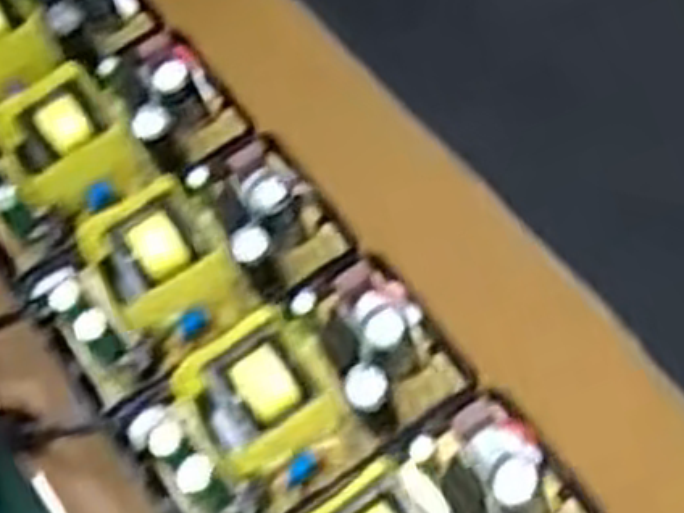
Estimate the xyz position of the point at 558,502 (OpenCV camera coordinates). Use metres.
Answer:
(0.043, 0.049, 0.250)

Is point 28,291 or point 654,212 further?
point 654,212

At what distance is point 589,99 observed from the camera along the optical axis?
435mm

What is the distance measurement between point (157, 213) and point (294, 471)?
65 mm

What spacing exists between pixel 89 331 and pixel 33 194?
40mm

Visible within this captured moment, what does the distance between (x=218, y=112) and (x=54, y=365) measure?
7.3cm

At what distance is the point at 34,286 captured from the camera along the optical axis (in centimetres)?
29.1

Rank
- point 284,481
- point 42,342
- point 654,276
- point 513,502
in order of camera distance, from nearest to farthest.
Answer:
point 513,502 < point 284,481 < point 42,342 < point 654,276

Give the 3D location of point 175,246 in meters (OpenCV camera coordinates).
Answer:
(-0.037, -0.002, 0.280)

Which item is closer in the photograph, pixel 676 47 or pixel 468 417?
pixel 468 417

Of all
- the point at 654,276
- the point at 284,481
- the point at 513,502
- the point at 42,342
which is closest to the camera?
the point at 513,502

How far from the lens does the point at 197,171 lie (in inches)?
11.47

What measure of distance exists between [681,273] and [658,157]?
41 millimetres

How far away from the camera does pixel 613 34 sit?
433 millimetres

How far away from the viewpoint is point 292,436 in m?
0.254

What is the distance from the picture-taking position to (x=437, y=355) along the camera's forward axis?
10.68 inches

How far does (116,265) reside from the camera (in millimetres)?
294

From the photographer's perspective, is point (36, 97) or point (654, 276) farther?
point (654, 276)

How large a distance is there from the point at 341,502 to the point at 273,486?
0.077 ft

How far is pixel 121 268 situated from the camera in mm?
295

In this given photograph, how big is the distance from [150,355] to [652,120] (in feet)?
0.744

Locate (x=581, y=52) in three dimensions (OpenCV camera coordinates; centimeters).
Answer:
(8.4, -7.1, 43.5)

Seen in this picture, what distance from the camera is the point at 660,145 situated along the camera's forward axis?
0.429m
